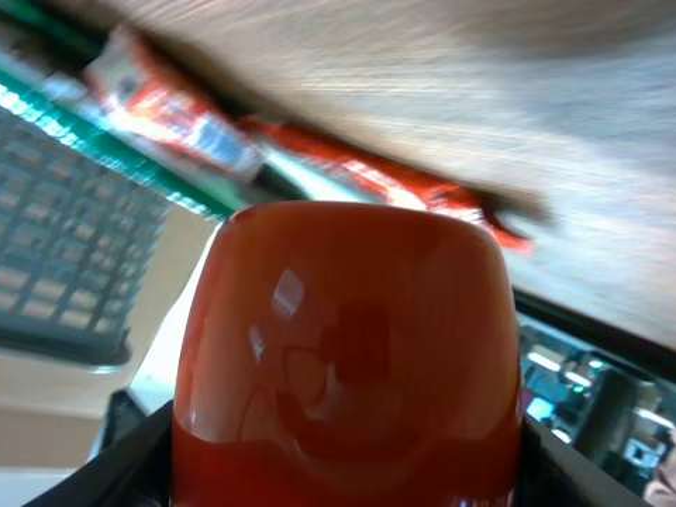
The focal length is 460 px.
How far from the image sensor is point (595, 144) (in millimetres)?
95

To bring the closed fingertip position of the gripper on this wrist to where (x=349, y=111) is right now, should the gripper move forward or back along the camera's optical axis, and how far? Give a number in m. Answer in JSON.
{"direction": "forward", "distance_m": 0.060}

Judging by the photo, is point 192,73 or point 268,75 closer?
point 268,75

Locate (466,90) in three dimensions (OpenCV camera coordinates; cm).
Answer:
(2.9, -3.6, 10.1)

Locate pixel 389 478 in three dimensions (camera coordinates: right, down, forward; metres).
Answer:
(0.008, 0.033, 0.067)

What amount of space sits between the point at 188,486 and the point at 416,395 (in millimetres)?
39

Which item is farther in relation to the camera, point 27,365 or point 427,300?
point 27,365

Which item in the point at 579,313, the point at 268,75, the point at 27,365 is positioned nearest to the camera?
the point at 268,75

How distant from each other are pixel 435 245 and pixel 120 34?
18.3cm

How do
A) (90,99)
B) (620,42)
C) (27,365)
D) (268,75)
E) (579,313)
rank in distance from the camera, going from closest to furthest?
(620,42) < (268,75) < (90,99) < (579,313) < (27,365)

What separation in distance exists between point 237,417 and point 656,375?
1.047 ft

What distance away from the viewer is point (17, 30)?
20.2cm

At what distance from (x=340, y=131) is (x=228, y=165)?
6.0 centimetres

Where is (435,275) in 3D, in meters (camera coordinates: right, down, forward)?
(0.016, 0.003, 0.073)

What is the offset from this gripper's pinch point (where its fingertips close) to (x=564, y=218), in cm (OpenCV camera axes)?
(7.5, -4.6, 5.6)

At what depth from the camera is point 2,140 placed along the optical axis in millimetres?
414

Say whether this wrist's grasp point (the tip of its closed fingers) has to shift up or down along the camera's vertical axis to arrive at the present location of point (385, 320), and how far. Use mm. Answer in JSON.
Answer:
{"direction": "up", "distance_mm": 24}

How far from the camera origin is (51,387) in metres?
0.884

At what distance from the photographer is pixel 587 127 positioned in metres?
0.090

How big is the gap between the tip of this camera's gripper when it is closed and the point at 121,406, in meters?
0.368

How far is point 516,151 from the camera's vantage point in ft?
0.390

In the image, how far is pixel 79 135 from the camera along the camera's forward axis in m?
0.200

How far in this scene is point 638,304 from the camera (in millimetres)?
218

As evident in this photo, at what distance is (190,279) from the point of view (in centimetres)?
100.4

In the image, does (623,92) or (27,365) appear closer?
(623,92)
